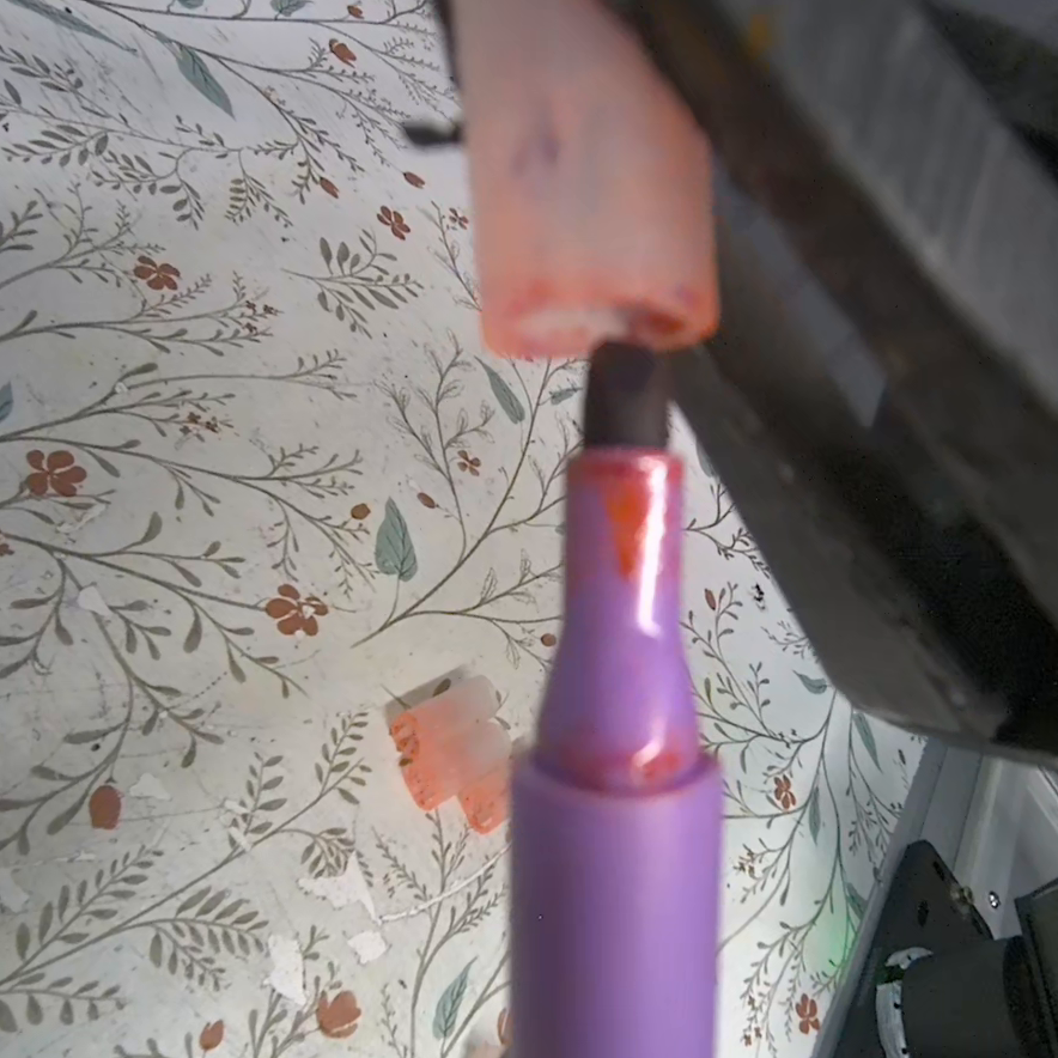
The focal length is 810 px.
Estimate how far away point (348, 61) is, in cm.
40.9
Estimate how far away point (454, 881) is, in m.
0.260
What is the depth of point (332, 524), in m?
0.287
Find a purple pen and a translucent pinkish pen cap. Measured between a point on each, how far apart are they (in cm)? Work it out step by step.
Purple pen: pixel (616, 904), depth: about 5.0 cm
Translucent pinkish pen cap: pixel (575, 158), depth: about 4.6 cm
Gap across the image: about 4.1 cm
Depth gap = 5.0 - 4.6 = 0.4 cm
Distance = sqrt(gap across the image^2 + depth gap^2) = sqrt(4.1^2 + 0.4^2) = 4.1 cm
